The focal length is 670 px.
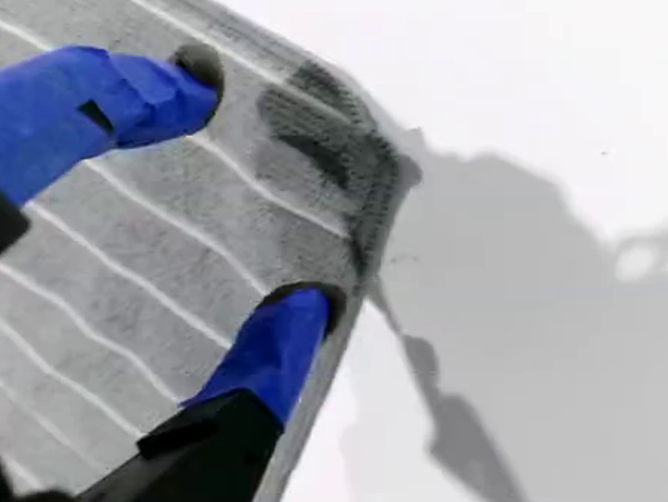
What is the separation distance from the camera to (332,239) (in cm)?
16.5

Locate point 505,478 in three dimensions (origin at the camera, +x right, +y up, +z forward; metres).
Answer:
(0.039, -0.051, 0.152)

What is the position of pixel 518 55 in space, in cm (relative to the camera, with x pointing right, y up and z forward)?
(4.1, 4.3, 14.7)

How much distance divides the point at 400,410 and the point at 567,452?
0.039 metres

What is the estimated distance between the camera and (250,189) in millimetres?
174

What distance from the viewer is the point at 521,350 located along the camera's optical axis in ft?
0.486

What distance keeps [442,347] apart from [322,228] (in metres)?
0.041

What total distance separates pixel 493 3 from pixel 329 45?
4.0 centimetres

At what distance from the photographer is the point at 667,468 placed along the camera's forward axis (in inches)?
5.36

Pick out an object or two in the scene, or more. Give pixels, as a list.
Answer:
- towel (90, 248)

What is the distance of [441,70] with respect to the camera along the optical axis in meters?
0.151

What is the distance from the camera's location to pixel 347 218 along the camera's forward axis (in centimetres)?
16.2

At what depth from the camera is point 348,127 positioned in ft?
0.524

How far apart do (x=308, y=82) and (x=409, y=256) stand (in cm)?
4.9

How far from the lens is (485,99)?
14.8cm
